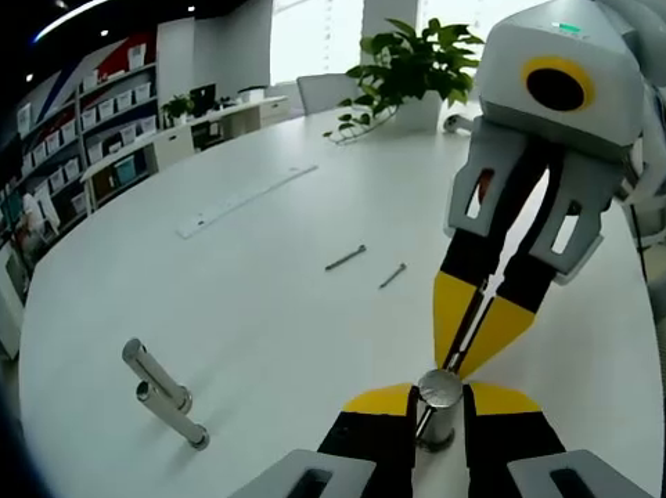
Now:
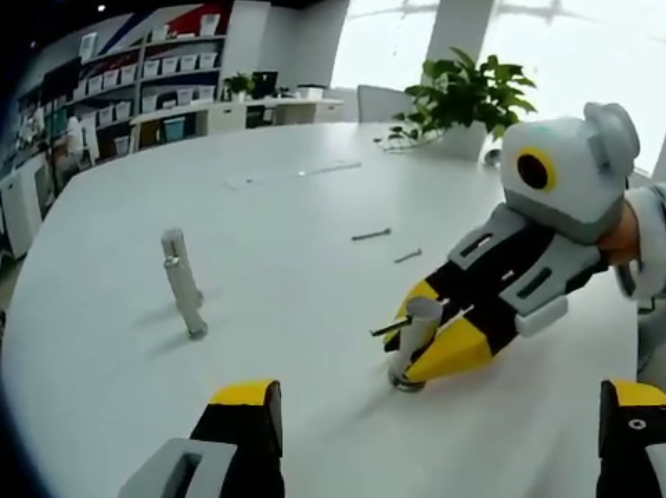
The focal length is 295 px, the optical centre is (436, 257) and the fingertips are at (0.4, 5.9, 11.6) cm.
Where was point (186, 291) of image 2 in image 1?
[167, 411]
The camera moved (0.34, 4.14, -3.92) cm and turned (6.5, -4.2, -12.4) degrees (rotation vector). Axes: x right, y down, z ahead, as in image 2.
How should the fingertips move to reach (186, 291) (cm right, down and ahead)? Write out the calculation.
Match in image 1: (167, 411)
Lens distortion: too large to triangulate
Depth ~ 14.3 cm
Right of the camera ~ -16.7 cm
Down from the camera ~ 2.2 cm
From the fingertips = (right, down, depth) - fingertips = (-16.7, 2.2, 14.3) - (0.4, 5.9, 11.6) = (-17.1, -3.7, 2.7) cm
Between the fingers? no
